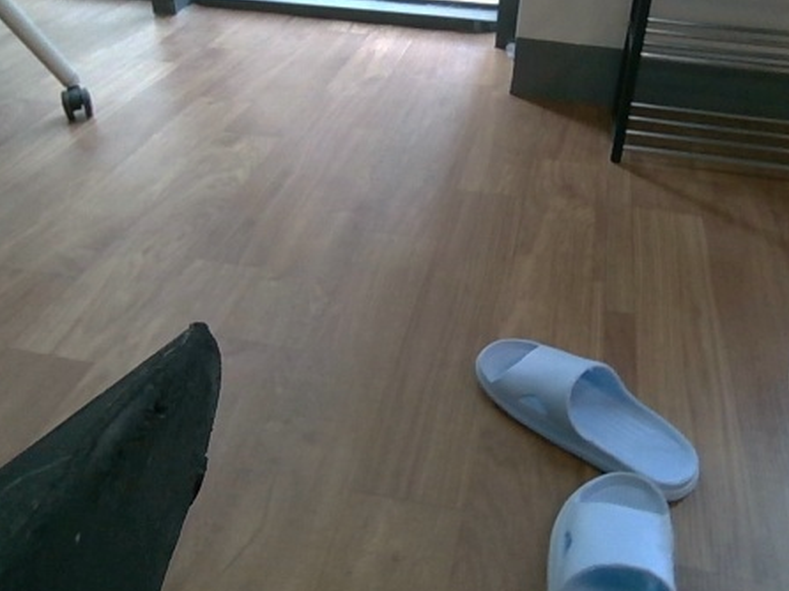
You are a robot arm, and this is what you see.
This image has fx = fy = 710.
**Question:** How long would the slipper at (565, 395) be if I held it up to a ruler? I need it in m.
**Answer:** 0.238 meters.

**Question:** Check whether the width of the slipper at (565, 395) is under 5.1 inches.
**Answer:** Yes.

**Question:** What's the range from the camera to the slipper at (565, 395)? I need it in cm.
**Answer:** 67.6 centimeters.

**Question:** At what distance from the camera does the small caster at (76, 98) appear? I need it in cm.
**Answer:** 129.6 centimeters.

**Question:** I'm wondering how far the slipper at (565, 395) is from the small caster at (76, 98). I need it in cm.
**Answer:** 106.9 centimeters.

